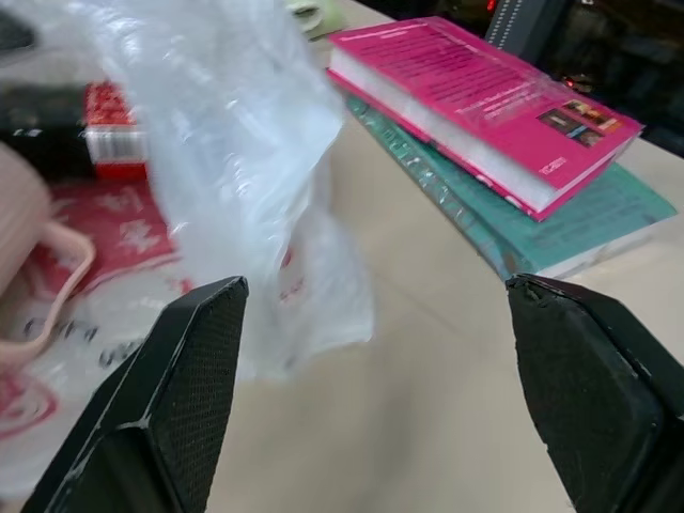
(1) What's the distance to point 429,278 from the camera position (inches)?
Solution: 11 inches
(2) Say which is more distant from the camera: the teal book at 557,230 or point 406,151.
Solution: point 406,151
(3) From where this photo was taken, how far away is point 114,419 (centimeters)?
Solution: 6 centimeters
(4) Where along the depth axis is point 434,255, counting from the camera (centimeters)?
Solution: 30 centimeters
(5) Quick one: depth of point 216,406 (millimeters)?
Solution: 78 millimeters
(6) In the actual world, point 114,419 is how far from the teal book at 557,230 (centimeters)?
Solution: 30 centimeters
